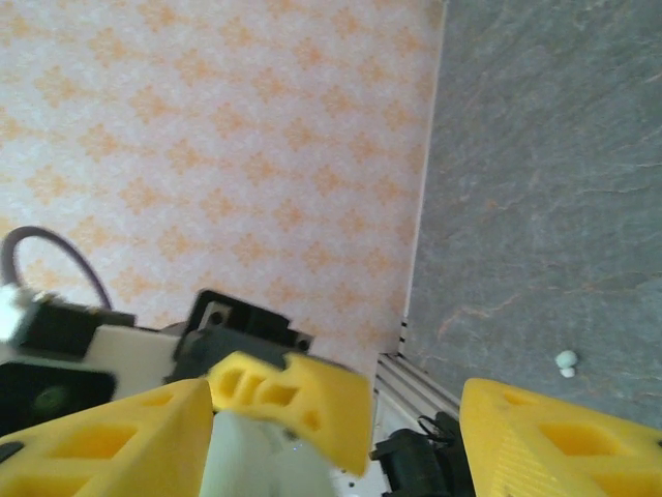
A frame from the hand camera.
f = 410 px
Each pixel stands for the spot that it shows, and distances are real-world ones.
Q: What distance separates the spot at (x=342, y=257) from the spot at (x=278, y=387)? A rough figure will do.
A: 64 cm
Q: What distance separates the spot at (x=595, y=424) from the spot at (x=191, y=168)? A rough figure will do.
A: 67 cm
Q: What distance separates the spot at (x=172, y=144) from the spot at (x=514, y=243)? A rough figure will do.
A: 53 cm
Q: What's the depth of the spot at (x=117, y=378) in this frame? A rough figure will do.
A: 15 cm
